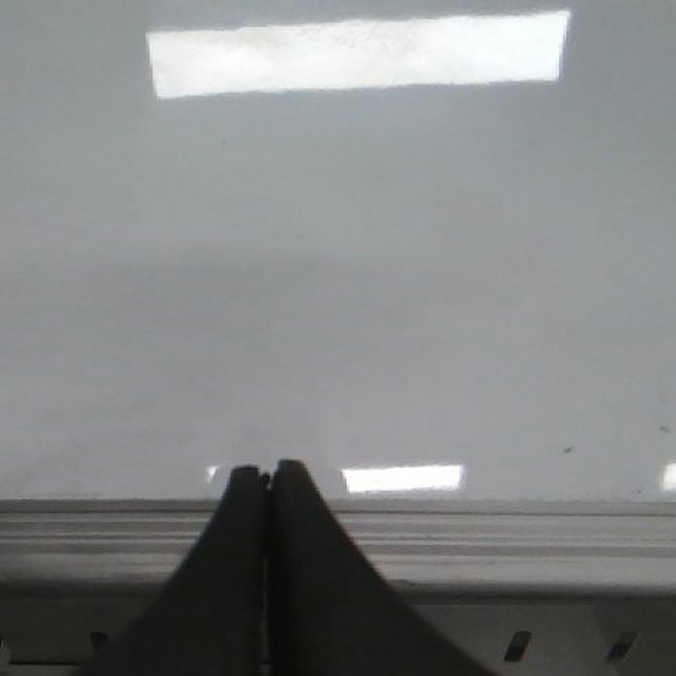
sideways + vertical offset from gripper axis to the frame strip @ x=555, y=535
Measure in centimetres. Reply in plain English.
Move the gripper 6.4 centimetres to the right and 3.0 centimetres down.
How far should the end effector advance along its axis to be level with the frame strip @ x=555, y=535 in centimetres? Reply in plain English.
3.4 centimetres or so.
